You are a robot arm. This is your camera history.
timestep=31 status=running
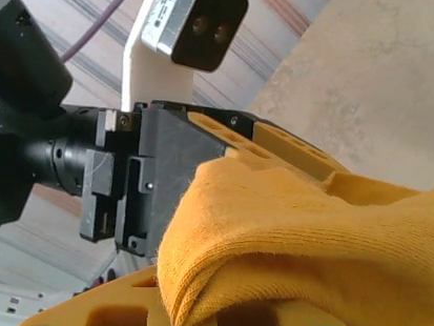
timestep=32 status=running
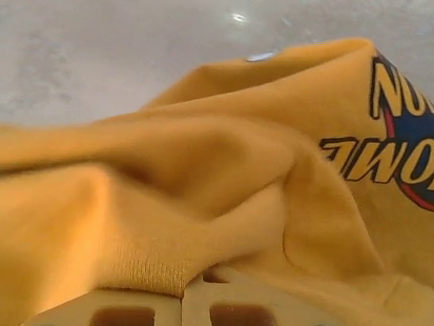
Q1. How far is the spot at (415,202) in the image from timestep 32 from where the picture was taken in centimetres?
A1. 21.0 centimeters

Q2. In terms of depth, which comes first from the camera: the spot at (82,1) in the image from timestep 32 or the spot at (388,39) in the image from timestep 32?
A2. The spot at (388,39) in the image from timestep 32

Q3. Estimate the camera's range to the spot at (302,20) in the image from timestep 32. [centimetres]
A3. 35.5 centimeters

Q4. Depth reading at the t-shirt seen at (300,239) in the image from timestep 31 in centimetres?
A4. 7.1 centimeters

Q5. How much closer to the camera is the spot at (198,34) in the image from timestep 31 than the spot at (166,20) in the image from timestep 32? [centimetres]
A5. 21.9 centimeters

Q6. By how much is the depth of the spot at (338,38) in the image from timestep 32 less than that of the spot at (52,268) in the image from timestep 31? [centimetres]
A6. 44.2 centimeters

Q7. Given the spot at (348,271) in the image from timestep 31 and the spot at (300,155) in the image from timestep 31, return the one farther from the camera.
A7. The spot at (300,155) in the image from timestep 31

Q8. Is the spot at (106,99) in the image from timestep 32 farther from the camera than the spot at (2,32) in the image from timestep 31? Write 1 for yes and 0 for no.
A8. 1

